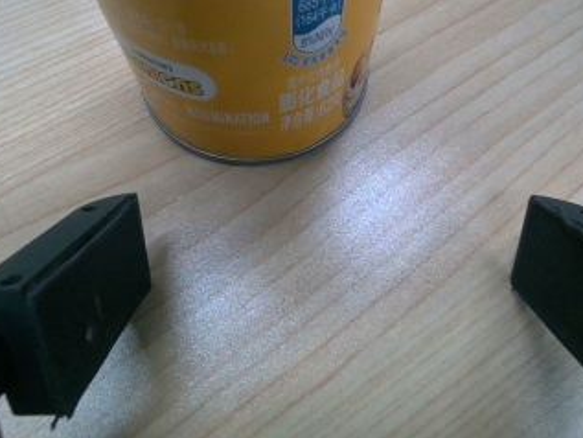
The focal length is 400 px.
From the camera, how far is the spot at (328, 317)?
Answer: roughly 9.6 centimetres
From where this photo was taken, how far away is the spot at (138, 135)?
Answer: roughly 11.7 centimetres
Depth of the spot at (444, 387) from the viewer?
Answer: roughly 8.9 centimetres
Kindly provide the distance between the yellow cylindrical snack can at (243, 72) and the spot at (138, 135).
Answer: roughly 5.0 centimetres
